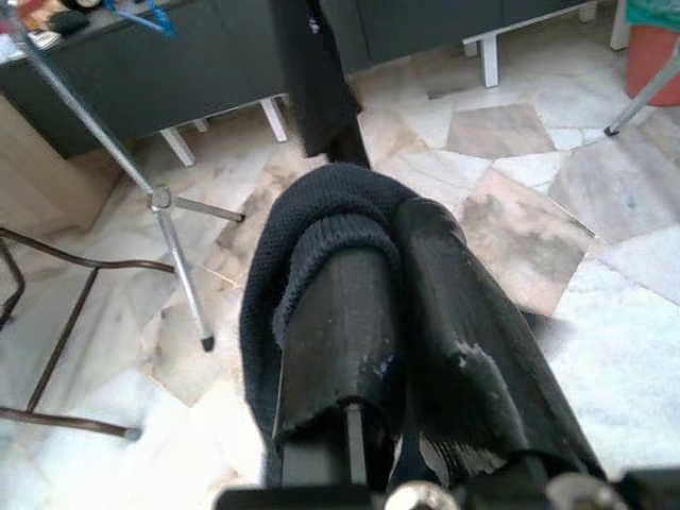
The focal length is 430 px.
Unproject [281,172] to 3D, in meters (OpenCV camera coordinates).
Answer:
(-0.198, -0.253, 1.385)

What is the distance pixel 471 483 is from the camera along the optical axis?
0.205 ft

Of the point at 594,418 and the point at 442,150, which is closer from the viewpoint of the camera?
the point at 594,418

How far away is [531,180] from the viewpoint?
106.5cm

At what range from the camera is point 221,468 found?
2.704ft

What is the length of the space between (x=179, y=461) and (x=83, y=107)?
0.703 metres

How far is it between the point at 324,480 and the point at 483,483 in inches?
0.91

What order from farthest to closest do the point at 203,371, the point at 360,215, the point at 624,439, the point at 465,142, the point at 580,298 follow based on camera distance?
the point at 465,142 → the point at 203,371 → the point at 580,298 → the point at 624,439 → the point at 360,215

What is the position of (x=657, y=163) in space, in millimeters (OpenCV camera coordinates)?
(718, -203, 991)

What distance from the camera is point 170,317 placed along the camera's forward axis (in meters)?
1.122

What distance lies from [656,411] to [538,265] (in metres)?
0.325

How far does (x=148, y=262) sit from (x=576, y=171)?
3.682 ft

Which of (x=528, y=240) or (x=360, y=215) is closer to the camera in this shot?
(x=360, y=215)

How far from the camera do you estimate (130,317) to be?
117.0cm

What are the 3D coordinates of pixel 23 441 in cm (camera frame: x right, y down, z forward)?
(-74.6, 44.3, 101.1)

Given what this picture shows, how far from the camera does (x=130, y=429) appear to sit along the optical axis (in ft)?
3.004

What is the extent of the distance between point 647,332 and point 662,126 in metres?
0.583

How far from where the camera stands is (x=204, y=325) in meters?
1.002

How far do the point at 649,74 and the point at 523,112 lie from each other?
29.6 centimetres

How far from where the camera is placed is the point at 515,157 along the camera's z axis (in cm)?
113.1

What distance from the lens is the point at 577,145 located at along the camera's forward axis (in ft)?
3.606

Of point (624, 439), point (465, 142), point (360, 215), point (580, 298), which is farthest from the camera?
point (465, 142)
